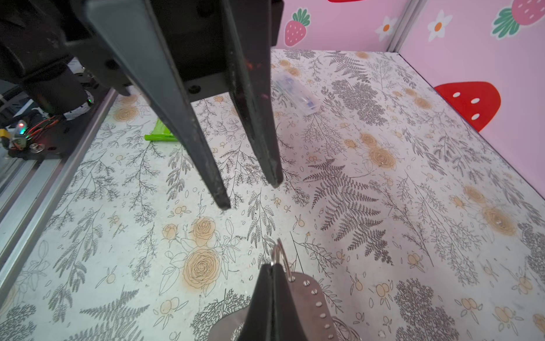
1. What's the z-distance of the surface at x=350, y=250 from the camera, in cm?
24.6 cm or so.
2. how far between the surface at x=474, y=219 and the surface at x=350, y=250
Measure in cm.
~20.1 cm
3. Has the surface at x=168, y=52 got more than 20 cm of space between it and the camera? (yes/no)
no
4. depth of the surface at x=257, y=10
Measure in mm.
Somewhere near 76 mm.
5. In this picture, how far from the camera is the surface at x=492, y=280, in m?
0.240 m.
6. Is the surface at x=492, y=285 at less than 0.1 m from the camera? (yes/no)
no
